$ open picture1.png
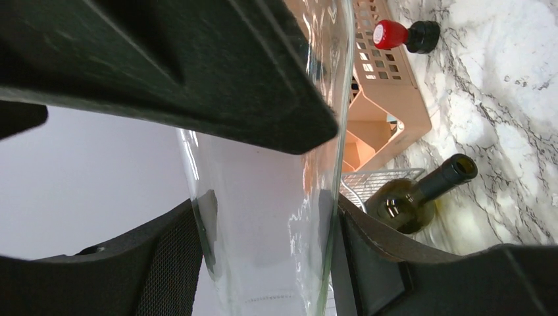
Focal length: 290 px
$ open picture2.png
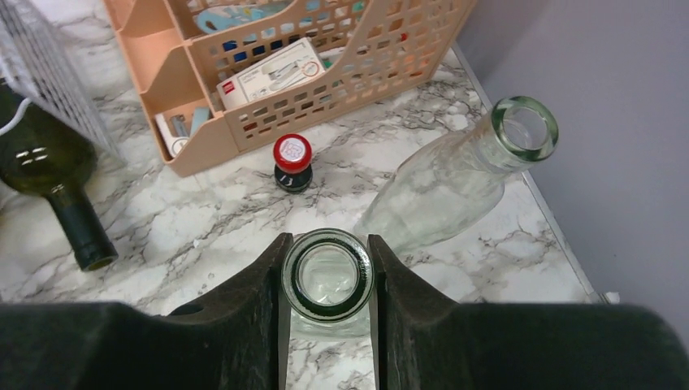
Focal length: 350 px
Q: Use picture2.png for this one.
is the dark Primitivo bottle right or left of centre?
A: left
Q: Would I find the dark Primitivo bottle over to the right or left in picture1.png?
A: right
